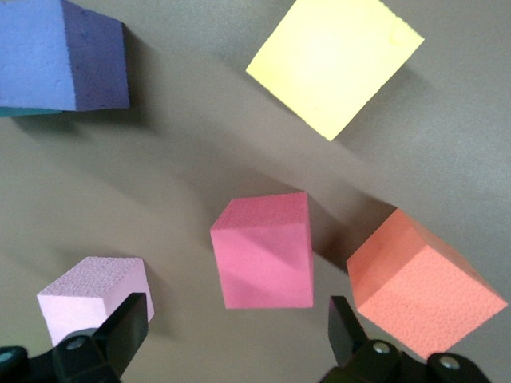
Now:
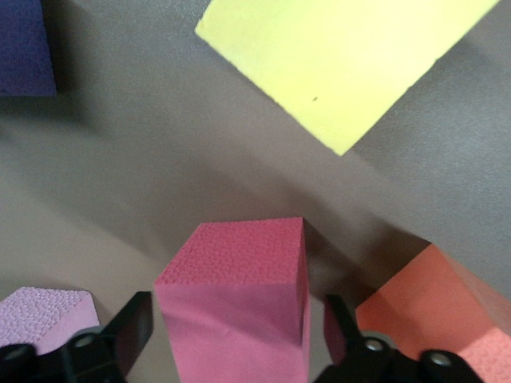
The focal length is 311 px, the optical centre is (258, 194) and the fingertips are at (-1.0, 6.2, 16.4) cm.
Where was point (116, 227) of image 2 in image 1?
[166, 205]
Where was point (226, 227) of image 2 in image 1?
[252, 199]
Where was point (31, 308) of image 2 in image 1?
[100, 269]
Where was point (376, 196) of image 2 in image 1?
[357, 175]
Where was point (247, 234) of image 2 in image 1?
[268, 202]
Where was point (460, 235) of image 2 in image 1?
[416, 201]
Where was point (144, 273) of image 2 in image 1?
[186, 241]
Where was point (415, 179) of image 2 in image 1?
[384, 162]
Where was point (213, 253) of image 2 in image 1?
[246, 213]
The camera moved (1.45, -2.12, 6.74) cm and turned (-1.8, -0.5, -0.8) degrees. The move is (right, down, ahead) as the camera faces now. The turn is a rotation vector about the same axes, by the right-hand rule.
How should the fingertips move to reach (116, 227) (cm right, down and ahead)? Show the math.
Same point in image 1: (166, 205)
Lens distortion: small
With the camera's turn undone = (166, 205) rotated by (1.8, 0.5, 0.8) degrees = (169, 194)
Shift in x = 169 - 116 = 53 px
Pixels from centre = 169 - 258 = -89 px
Depth = (focal length × move right - pixels from centre × move ahead) / shift = (311 × 1.45 - (-89) × 6.74) / 53 = (450.95 - (-599.86)) / 53 = 1050.81 / 53 = 19.8 cm
Right of the camera = (x - centre x) × depth / focal length = (116 - 258) × 19.8 / 311 = -9.0 cm
Down from the camera = (y - centre y) × depth / focal length = (227 - 194) × 19.8 / 311 = 2.1 cm
From the fingertips = (right, down, depth) - fingertips = (-9.0, 2.1, 19.8) - (-1.0, 6.2, 16.4) = (-8.0, -4.1, 3.4) cm
Would closing now pinch that exact spot? no
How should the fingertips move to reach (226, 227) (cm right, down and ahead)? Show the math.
Same point in image 1: (252, 199)
Lens distortion: small
With the camera's turn undone = (252, 199) rotated by (1.8, 0.5, 0.8) degrees = (255, 189)
Shift in y = 189 - 227 = -38 px
Pixels from centre = 189 - 194 = -5 px
Depth = (focal length × move down - pixels from centre × move ahead) / shift = (311 × (-2.12) - (-5) × 6.74) / (-38) = (-659.32 - (-33.7)) / (-38) = -625.62 / (-38) = 16.5 cm
Right of the camera = (x - centre x) × depth / focal length = (226 - 258) × 16.5 / 311 = -1.7 cm
Down from the camera = (y - centre y) × depth / focal length = (227 - 194) × 16.5 / 311 = 1.8 cm
From the fingertips = (right, down, depth) - fingertips = (-1.7, 1.8, 16.5) - (-1.0, 6.2, 16.4) = (-0.7, -4.4, 0.1) cm
Would closing now pinch that exact spot? no
